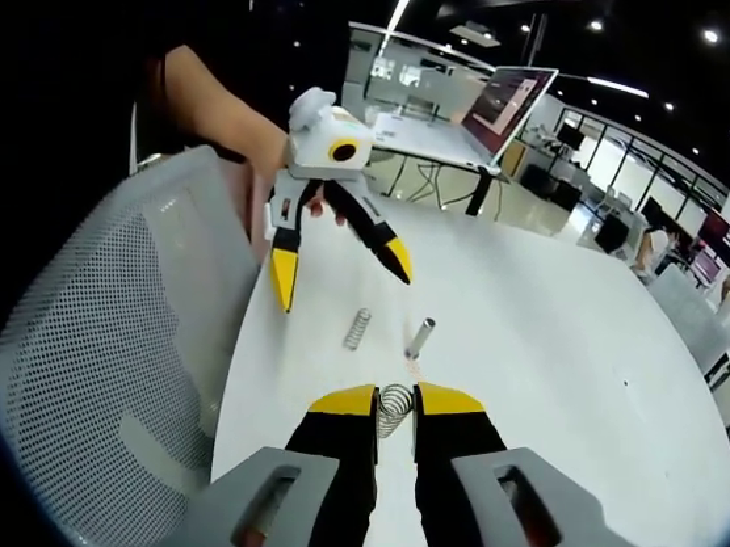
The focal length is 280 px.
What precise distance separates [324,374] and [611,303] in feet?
2.287

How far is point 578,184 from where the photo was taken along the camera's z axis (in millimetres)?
3935

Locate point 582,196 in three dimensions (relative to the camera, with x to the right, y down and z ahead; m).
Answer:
(4.121, -1.476, 3.983)

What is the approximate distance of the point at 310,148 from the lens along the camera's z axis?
0.223 m

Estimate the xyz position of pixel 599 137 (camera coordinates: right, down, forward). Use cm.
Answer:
(472.1, -279.5, 364.3)

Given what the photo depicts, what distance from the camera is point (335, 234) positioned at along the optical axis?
451 mm

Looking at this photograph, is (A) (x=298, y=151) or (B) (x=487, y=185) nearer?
(A) (x=298, y=151)

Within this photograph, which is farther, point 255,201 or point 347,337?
point 255,201

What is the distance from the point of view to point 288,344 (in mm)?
276

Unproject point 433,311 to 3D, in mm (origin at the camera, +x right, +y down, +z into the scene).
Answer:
(91, 51, 359)

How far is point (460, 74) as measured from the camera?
3889 millimetres

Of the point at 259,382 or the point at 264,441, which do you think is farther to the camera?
the point at 259,382

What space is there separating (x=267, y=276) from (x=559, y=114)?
21.417ft

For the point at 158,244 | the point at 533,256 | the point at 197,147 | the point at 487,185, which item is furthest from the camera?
the point at 487,185

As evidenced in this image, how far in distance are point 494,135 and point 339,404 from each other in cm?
57.7

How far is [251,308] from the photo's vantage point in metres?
0.299

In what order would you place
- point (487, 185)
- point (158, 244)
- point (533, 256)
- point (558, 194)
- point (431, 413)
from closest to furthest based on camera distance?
point (431, 413) → point (158, 244) → point (533, 256) → point (487, 185) → point (558, 194)

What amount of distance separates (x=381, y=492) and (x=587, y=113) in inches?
263.18

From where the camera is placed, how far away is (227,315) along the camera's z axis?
0.280 metres

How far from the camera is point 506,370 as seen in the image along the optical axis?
0.988 feet

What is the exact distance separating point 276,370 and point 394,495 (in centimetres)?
15.8

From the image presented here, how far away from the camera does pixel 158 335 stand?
18.2cm

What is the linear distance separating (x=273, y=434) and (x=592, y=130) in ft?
21.802
